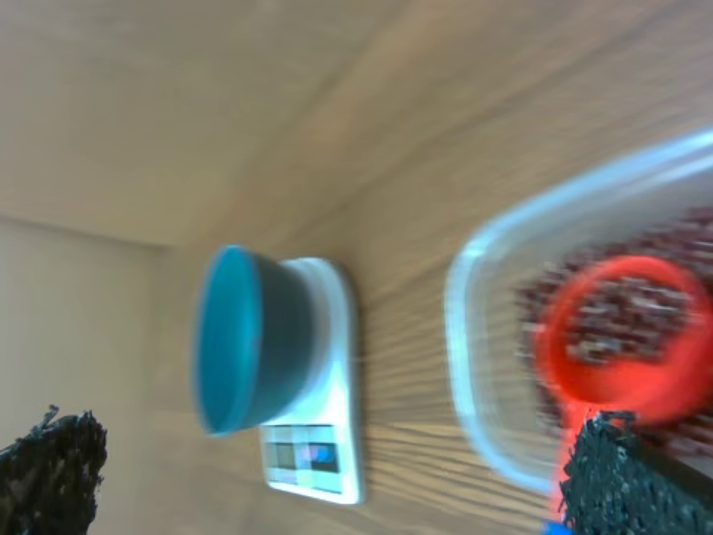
Q1. In tool terms, how much left/right and up/down until the tool tip points at the scale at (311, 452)? (Unit: mm) Return JSON. Use signs: + is right and up.
A1. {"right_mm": -30, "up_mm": -261}

Q2. how far to the orange scoop from the fingertips
(Unit: mm) Return JSON.
A2. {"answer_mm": 129}

Q3. Gripper needs to go left or right to reach the blue bowl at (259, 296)? Return JSON.
A3. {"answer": "left"}

Q4. Along the gripper's pointing direction, would the scale lie beyond a 500 mm advance? Return JSON.
A4. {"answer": false}

Q5. Along the approach direction, how far must the gripper still advance to reach the blue bowl? (Unit: mm) Return JSON.
A5. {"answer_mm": 254}

